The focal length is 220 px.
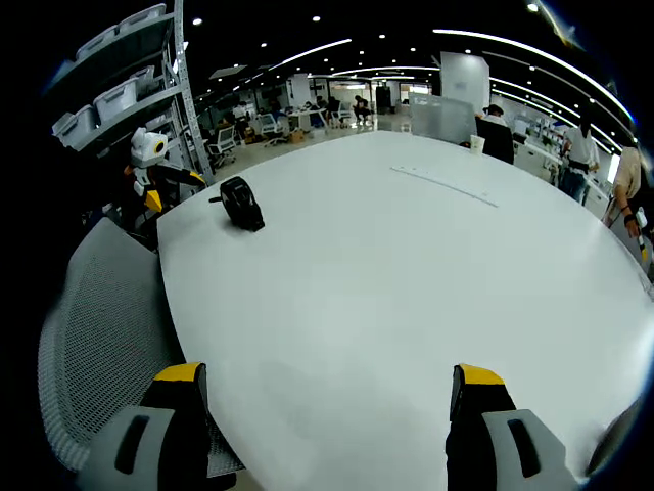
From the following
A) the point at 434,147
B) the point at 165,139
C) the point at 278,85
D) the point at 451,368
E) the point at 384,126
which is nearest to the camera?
the point at 451,368

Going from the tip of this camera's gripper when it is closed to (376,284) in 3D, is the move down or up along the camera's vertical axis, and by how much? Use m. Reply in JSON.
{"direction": "up", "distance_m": 0.033}

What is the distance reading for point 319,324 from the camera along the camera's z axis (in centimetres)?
21.8

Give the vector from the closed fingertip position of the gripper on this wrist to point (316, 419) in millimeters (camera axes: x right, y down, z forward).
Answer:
(-15, 74, 22)

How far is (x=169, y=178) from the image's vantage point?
337mm

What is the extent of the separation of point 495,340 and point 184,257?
475mm

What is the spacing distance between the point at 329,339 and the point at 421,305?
4.20 inches

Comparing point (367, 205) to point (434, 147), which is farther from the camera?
point (434, 147)

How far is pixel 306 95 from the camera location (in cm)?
468.6

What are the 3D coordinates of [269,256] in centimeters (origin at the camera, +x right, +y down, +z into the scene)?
(-8.6, -0.6, 30.4)

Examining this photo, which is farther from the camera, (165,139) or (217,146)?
(217,146)

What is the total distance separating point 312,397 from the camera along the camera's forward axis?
16.3 centimetres

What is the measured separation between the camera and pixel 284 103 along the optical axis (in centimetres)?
477.8

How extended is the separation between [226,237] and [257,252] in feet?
0.283

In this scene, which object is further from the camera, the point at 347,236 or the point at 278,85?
the point at 278,85

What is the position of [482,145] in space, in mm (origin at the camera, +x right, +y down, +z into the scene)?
(639, -476, 638)

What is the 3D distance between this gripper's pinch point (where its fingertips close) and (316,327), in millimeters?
93

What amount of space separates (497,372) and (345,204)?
1.157ft

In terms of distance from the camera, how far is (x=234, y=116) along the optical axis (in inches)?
171.62

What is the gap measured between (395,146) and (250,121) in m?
5.444

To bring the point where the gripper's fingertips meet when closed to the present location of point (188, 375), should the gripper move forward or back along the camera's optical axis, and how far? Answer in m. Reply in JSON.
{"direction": "back", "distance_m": 0.040}

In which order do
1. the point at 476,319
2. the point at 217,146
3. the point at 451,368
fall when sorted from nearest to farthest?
the point at 451,368, the point at 476,319, the point at 217,146

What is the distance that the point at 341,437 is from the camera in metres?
0.134

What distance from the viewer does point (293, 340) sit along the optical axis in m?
0.208

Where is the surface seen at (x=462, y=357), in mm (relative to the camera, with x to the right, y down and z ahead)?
(132, 96, 170)

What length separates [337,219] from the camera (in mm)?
353

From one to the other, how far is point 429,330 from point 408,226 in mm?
180
